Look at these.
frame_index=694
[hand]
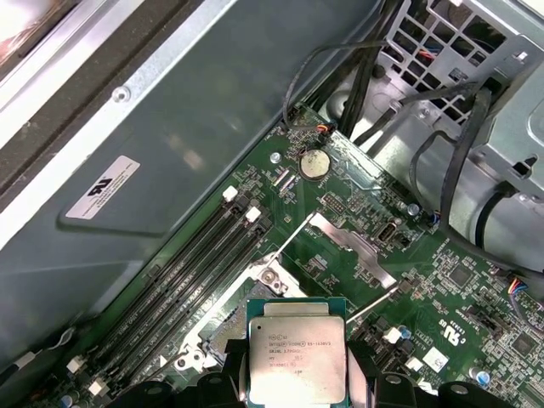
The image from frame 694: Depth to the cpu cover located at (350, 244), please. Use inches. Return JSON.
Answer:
{"value_in": 8.9}
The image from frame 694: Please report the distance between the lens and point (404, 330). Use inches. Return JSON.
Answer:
{"value_in": 8.5}
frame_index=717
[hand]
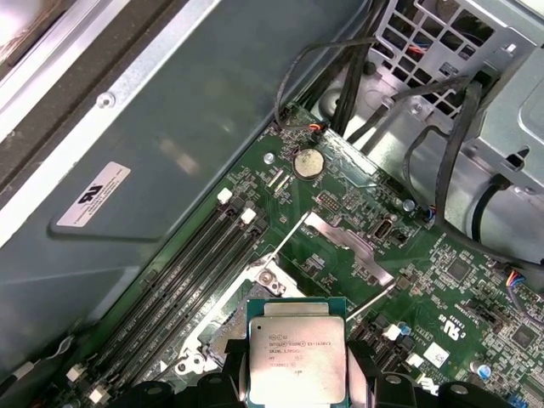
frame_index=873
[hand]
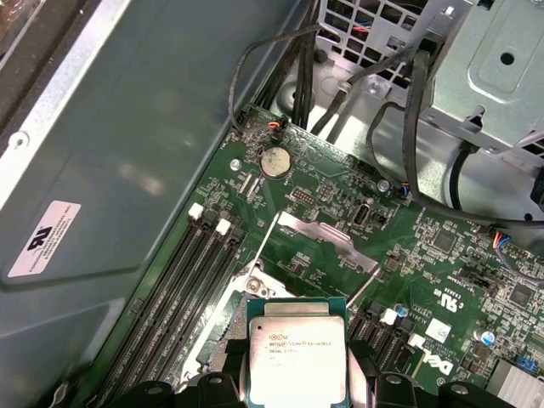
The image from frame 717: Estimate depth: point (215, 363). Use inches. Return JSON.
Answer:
{"value_in": 8.7}
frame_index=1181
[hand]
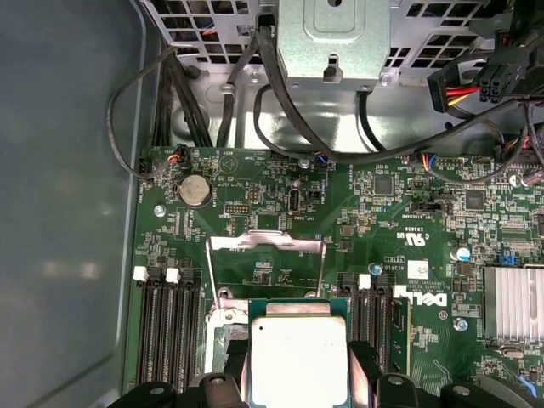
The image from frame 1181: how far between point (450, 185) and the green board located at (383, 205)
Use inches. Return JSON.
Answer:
{"value_in": 1.8}
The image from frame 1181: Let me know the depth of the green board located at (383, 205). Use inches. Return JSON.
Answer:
{"value_in": 8.6}
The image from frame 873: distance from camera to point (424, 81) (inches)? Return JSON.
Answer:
{"value_in": 6.2}
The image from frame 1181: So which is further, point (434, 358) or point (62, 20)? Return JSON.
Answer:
{"value": "point (434, 358)"}
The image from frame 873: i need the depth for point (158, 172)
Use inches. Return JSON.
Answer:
{"value_in": 6.9}
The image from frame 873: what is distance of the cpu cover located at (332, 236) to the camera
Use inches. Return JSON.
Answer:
{"value_in": 8.8}
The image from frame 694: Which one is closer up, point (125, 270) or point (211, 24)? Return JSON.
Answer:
{"value": "point (211, 24)"}
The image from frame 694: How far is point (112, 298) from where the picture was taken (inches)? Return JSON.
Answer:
{"value_in": 9.1}
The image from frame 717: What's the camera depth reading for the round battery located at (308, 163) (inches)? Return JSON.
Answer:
{"value_in": 9.1}
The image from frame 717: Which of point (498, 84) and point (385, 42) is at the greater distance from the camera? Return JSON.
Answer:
{"value": "point (385, 42)"}
